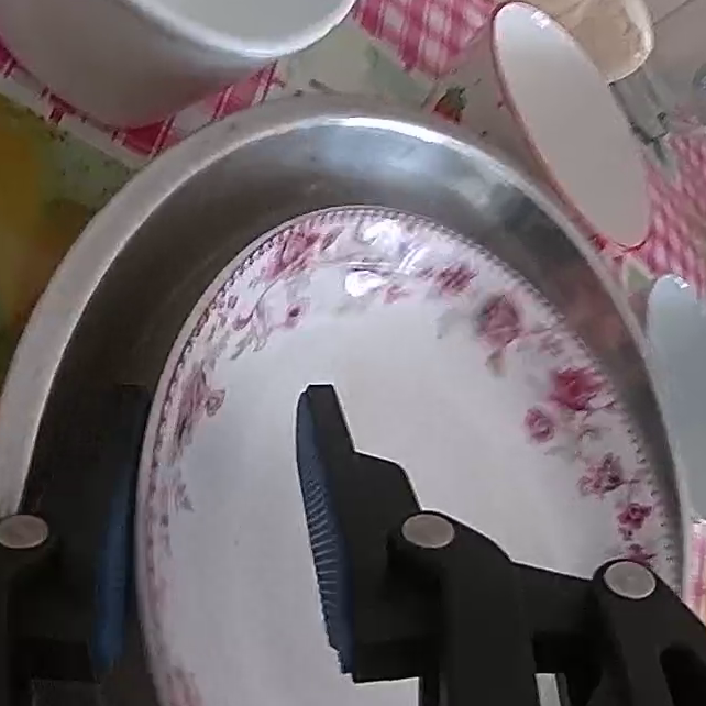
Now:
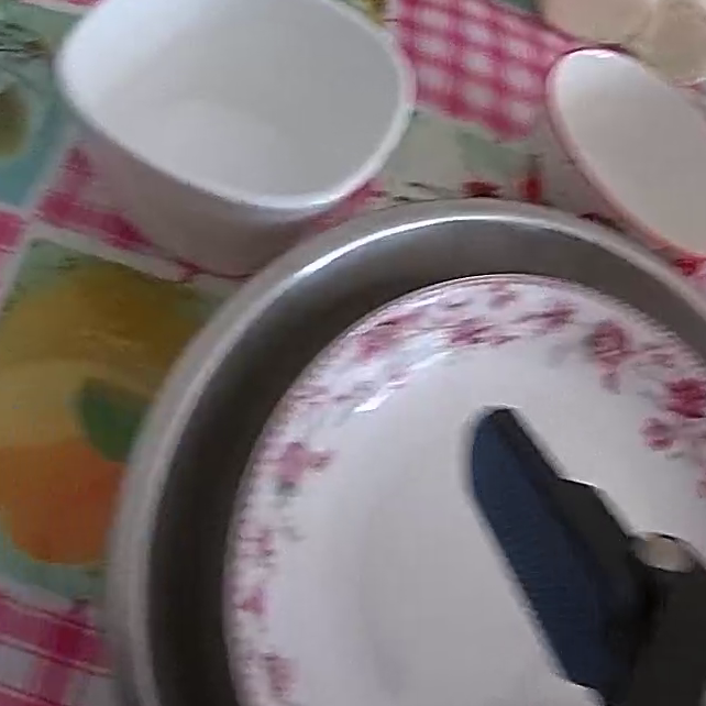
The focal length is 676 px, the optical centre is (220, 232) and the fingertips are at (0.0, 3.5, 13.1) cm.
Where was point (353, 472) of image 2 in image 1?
[238, 421]
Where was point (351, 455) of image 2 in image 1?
[237, 400]
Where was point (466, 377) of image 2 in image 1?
[347, 335]
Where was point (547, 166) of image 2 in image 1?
[469, 104]
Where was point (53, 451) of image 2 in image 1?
out of view
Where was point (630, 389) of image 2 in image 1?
[514, 373]
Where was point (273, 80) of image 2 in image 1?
out of view
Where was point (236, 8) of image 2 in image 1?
out of view
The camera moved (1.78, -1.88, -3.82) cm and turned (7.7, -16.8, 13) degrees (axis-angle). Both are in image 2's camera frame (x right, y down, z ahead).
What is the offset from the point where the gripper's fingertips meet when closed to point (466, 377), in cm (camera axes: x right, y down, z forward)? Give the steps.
In image 1: (347, 335)
Lens distortion: too large to triangulate
Depth by eye ≈ 19.2 cm
Right of the camera ≈ 7.5 cm
Down from the camera ≈ 4.4 cm
From the fingertips = (right, down, depth) − fingertips = (7.5, 4.4, 19.2) − (0.0, 3.5, 13.1) = (7.5, 0.9, 6.1) cm
Between the fingers? no
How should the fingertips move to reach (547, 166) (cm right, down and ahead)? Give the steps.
In image 1: (469, 104)
Lens distortion: too large to triangulate
Depth by eye ≈ 23.8 cm
Right of the camera ≈ 12.6 cm
Down from the camera ≈ -2.5 cm
From the fingertips = (right, down, depth) − fingertips = (12.6, -2.5, 23.8) − (0.0, 3.5, 13.1) = (12.6, -6.0, 10.7) cm
Between the fingers? no
